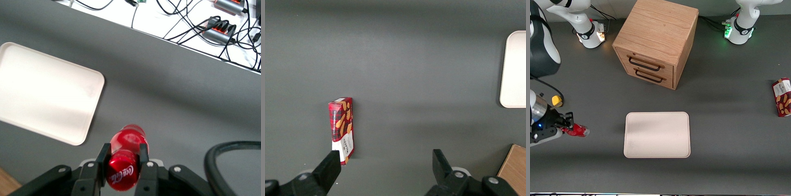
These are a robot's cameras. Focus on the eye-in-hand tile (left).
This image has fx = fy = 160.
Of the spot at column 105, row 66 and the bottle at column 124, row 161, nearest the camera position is the bottle at column 124, row 161.
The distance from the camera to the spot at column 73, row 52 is 0.550 m.
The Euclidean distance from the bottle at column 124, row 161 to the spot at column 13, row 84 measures 0.604 m.
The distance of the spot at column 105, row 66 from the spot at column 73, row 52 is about 0.122 m.
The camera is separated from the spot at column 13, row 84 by 0.550 m.
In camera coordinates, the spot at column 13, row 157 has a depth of 0.551 m.
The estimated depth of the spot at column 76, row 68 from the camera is 0.550 m.
